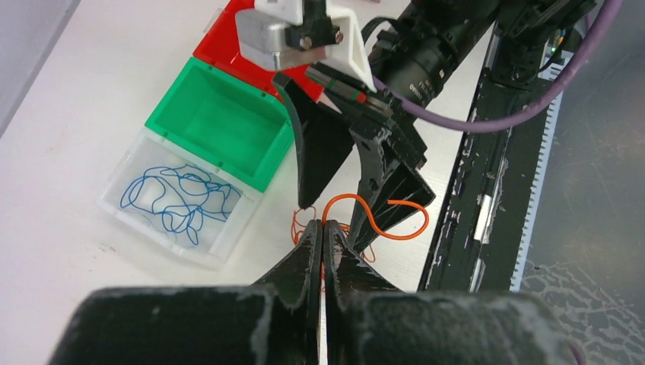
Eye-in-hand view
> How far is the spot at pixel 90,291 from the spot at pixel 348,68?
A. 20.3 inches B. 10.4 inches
A
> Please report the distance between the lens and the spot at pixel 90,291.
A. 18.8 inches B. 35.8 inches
A
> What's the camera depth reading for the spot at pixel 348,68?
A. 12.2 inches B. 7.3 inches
B
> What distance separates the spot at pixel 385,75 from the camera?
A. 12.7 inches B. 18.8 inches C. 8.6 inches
C
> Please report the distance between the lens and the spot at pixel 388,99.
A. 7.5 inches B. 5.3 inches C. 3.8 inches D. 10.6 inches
A
